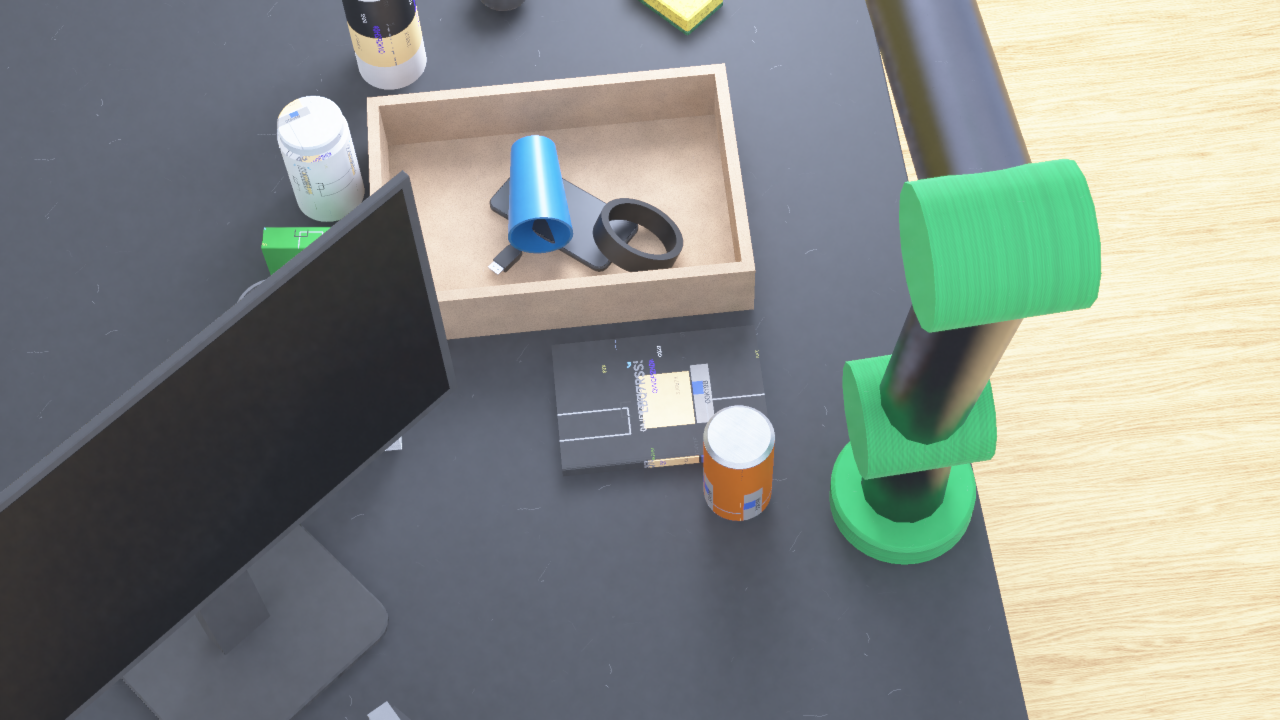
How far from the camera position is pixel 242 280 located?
208.0cm

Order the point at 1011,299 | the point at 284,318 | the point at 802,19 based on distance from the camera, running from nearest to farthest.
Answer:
the point at 1011,299 → the point at 284,318 → the point at 802,19

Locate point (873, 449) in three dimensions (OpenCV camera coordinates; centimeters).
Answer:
(20.2, 7.8, 172.3)

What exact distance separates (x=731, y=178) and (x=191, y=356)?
2.368 feet

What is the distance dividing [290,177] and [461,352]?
0.258 meters

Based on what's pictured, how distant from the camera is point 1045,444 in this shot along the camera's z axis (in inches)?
105.74

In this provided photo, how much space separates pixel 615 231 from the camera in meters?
2.082

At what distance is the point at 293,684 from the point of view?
1.848 metres

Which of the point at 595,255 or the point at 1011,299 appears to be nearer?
the point at 1011,299

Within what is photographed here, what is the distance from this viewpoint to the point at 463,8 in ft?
7.380

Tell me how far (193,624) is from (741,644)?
0.518 meters

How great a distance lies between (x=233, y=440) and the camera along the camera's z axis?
1604mm

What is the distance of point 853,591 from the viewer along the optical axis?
1.888m

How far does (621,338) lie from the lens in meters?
2.015

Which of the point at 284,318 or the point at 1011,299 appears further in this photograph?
the point at 284,318

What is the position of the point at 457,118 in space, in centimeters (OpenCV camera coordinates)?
(-19.5, -25.8, 212.5)

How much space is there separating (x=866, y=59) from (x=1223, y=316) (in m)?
0.852
